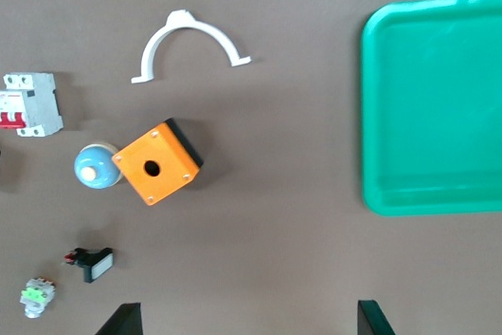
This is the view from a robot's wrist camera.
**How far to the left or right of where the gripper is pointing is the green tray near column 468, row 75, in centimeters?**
Right 25.5 centimeters.

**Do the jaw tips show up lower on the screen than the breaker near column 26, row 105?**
Yes.

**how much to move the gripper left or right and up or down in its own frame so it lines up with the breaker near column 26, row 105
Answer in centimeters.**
Left 28.4 centimeters; up 10.9 centimeters.

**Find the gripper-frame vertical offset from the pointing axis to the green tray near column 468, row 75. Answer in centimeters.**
Up 14.8 centimeters.

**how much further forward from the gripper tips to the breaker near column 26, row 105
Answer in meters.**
Around 0.290 meters.

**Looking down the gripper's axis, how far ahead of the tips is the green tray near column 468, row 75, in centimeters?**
Around 30.4 centimeters.

